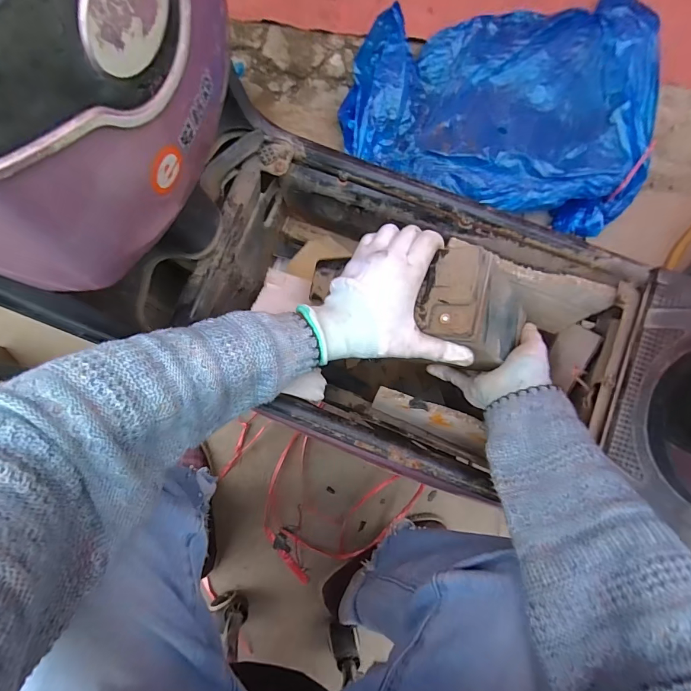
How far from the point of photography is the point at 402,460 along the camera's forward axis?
329 mm

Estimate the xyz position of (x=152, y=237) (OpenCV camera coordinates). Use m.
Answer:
(-0.122, -0.066, 0.237)

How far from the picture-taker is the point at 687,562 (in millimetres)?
213

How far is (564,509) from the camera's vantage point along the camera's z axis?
252 mm

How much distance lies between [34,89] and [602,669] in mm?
388

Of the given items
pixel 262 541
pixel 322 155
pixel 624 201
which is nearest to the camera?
pixel 322 155

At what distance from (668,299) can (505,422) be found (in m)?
0.198

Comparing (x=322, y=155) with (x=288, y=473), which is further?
(x=288, y=473)

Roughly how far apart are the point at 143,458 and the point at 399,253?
236mm

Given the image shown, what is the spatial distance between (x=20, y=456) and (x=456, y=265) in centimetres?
30.1

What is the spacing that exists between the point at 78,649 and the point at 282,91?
84.2cm

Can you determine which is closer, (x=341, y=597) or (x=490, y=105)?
(x=341, y=597)

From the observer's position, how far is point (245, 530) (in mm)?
611

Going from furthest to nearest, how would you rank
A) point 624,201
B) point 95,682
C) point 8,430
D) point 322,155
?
point 624,201, point 322,155, point 95,682, point 8,430

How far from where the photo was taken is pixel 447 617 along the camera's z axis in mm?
271

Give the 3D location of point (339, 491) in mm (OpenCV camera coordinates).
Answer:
(-11, 260, 627)

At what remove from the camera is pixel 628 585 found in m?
0.209

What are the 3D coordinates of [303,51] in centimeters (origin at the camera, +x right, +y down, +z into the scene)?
(-8.0, -53.5, 73.7)

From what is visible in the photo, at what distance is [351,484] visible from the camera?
2.073 ft

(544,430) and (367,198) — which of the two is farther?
(367,198)

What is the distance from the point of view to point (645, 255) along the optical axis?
77.7cm

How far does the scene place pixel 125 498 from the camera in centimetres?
20.5

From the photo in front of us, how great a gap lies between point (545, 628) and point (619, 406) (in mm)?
204
